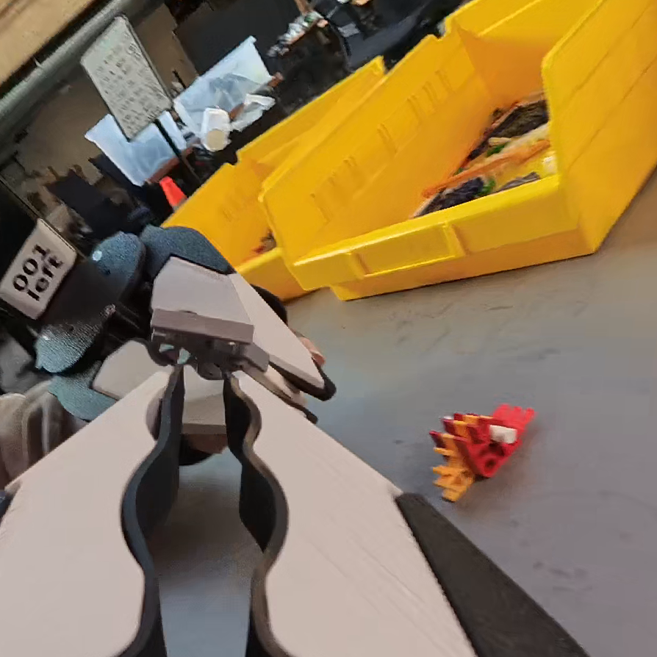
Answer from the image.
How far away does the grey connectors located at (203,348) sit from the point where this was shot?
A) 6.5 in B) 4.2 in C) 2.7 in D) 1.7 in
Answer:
A
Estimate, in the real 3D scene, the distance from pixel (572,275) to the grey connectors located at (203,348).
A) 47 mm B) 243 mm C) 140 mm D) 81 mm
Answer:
B
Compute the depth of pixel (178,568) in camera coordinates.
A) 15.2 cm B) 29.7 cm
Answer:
B
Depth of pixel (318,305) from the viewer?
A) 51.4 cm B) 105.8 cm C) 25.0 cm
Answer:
A
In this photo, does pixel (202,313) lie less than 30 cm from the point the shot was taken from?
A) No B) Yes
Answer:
B
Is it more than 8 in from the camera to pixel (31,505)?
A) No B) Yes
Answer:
A
